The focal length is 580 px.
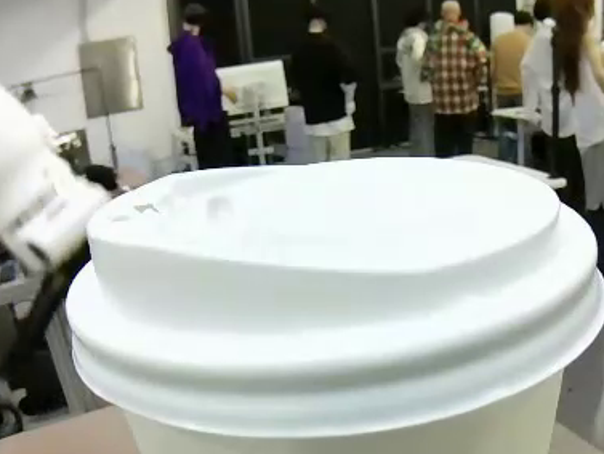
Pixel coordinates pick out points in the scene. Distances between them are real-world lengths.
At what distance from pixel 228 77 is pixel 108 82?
196.8 cm

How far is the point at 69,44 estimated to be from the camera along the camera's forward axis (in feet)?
19.006

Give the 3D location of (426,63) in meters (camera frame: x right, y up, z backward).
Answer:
(0.991, 1.335, -4.530)

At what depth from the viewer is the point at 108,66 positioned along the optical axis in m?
6.050

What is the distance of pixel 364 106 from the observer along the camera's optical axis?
23.784ft

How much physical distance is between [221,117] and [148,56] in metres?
2.550

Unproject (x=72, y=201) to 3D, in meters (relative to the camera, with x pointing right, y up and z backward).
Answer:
(-0.177, 0.023, -0.430)

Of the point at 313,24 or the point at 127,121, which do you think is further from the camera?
the point at 127,121

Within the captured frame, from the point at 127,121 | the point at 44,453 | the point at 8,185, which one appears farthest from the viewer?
the point at 127,121

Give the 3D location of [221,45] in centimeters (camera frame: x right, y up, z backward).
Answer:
(-91.7, 208.2, -644.4)

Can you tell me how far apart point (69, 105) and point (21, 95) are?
554 millimetres

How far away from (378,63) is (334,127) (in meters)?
3.272

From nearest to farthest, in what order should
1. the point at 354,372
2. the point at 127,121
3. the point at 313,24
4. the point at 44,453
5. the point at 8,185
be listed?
the point at 354,372 → the point at 8,185 → the point at 44,453 → the point at 313,24 → the point at 127,121

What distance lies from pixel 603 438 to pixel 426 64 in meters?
3.371

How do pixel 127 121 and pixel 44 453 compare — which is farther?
pixel 127 121

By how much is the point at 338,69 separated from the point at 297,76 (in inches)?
13.09

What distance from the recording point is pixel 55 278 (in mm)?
424

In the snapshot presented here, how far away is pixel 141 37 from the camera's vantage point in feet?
20.139

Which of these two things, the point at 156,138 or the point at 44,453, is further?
the point at 156,138

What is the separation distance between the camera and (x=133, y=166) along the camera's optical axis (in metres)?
6.391

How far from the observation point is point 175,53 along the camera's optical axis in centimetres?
422.1

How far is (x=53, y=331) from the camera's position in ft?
6.811

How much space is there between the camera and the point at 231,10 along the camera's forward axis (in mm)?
6394
